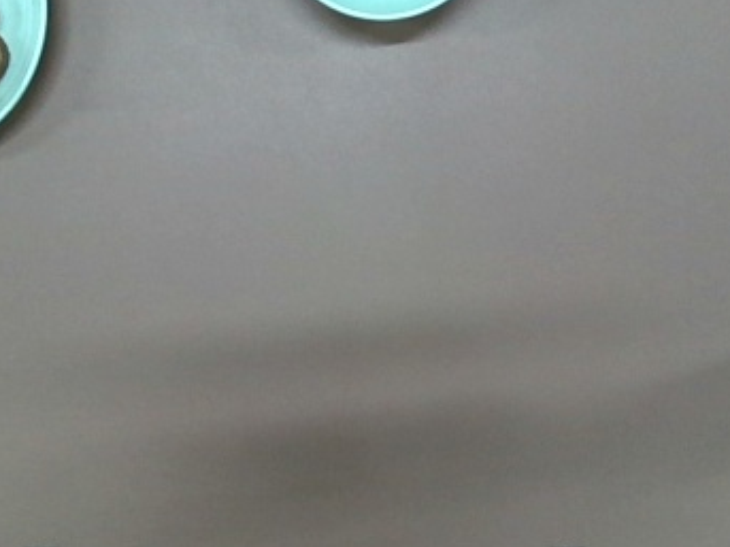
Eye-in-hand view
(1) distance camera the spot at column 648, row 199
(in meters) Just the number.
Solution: 0.555
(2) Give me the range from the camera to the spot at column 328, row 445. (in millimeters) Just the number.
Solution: 575
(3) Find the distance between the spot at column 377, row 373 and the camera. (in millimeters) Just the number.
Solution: 569
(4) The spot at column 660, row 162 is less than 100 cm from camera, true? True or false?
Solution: true
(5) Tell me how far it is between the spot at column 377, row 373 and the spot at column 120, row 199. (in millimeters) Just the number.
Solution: 210
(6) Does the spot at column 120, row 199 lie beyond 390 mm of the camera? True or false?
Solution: true
